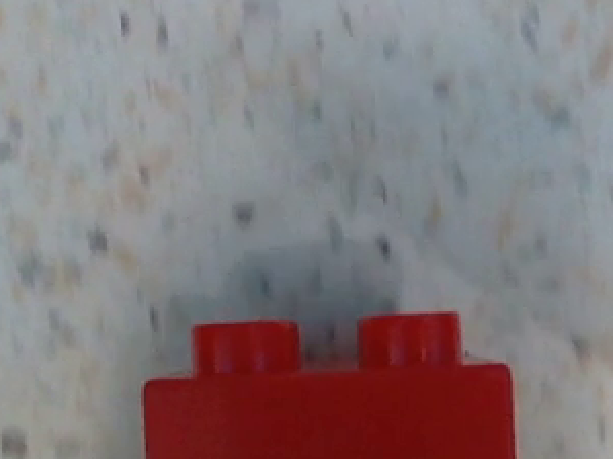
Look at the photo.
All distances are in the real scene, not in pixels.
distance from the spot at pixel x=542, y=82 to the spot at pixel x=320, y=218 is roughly 33 millimeters
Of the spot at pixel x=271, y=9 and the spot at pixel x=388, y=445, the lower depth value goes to the spot at pixel x=388, y=445.
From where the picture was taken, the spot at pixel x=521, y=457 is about 98 millimeters away.
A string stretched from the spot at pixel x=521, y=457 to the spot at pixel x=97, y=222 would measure 61 millimeters.
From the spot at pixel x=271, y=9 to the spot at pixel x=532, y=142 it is 37 millimeters.
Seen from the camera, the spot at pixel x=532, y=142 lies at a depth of 103 millimeters.
